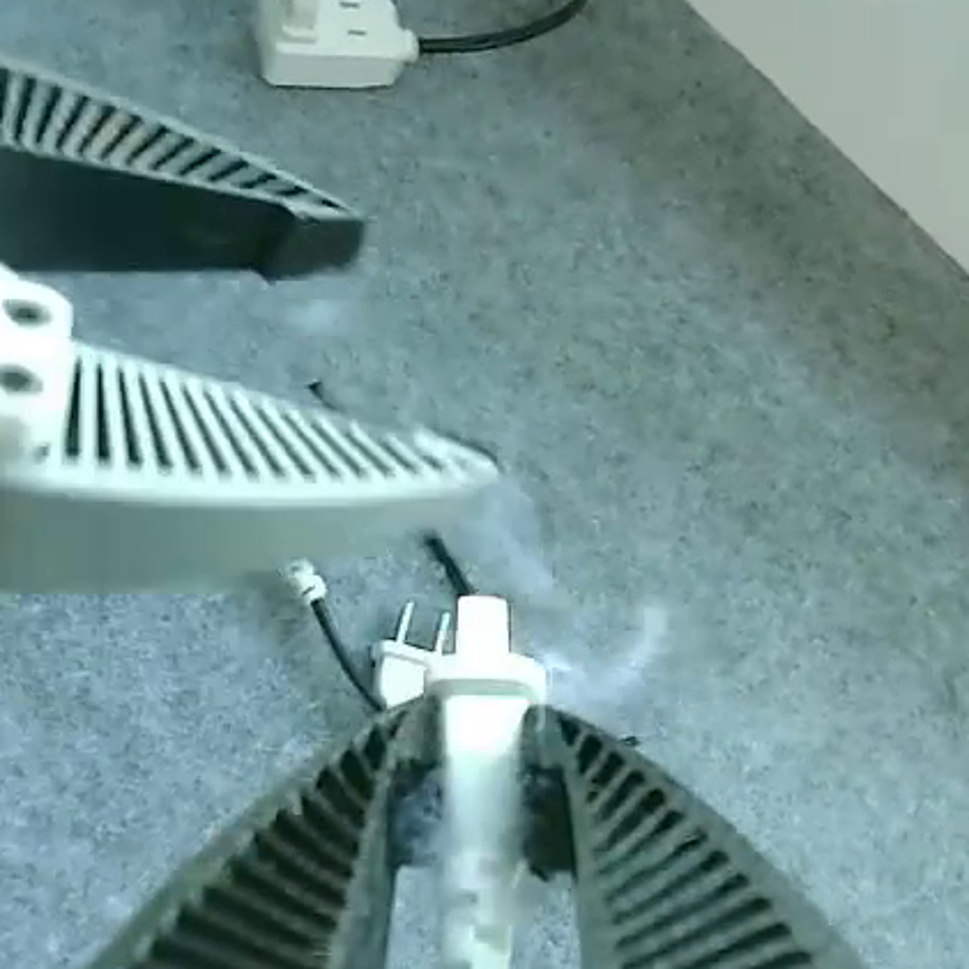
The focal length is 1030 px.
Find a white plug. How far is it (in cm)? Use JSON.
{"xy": [341, 37], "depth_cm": 35.7}
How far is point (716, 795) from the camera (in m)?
0.36
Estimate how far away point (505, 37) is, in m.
0.41
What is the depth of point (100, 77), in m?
0.33
